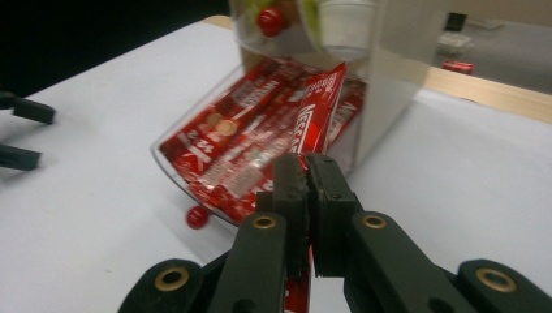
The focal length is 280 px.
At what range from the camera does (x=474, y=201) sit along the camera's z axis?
0.766 feet

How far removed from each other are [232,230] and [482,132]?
0.877 ft

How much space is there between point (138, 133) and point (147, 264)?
0.562 feet

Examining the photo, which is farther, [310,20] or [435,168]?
[435,168]

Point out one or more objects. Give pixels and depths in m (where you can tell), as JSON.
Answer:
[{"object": "little red knob", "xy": [197, 217], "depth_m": 0.202}, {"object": "red sachet", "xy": [323, 103], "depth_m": 0.141}, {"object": "clear drawer", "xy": [171, 162]}]

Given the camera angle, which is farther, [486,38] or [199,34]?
[486,38]

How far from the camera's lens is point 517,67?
1.494 metres

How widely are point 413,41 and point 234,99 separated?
152mm

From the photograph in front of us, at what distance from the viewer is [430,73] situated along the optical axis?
39.8cm

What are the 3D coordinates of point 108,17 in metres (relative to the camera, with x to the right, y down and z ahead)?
(-0.334, -0.277, 0.562)

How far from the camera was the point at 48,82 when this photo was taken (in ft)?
1.651

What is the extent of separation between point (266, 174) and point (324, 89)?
0.073 meters

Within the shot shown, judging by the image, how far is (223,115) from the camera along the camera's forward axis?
24.4 cm

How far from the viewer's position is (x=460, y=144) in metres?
0.279

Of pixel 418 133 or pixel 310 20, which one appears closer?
pixel 310 20

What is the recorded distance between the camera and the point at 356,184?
0.255 metres

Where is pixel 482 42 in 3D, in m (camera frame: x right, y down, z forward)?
(1.258, -0.692, 1.707)

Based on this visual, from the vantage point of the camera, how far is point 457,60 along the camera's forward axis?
1.609 m
